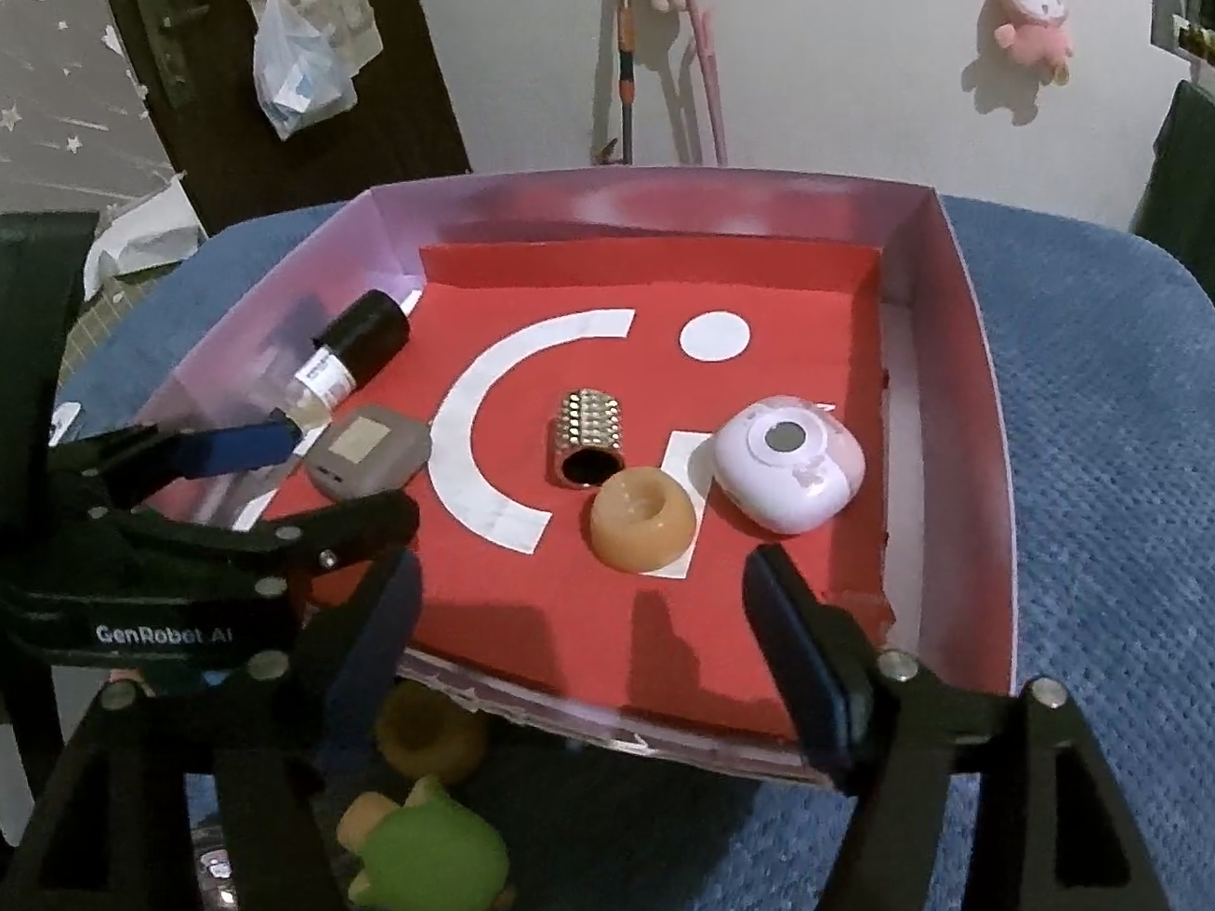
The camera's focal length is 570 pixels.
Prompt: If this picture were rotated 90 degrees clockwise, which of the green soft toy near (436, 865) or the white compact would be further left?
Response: The green soft toy.

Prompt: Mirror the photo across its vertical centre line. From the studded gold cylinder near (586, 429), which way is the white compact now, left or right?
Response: Left.

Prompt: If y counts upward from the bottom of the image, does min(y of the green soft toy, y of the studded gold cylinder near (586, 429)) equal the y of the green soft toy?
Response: Yes.

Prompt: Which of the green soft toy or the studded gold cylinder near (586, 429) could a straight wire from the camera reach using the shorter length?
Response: The green soft toy.

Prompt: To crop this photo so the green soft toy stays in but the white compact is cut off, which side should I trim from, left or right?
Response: Right.

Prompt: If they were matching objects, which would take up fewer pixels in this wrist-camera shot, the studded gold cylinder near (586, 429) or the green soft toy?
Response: The studded gold cylinder.

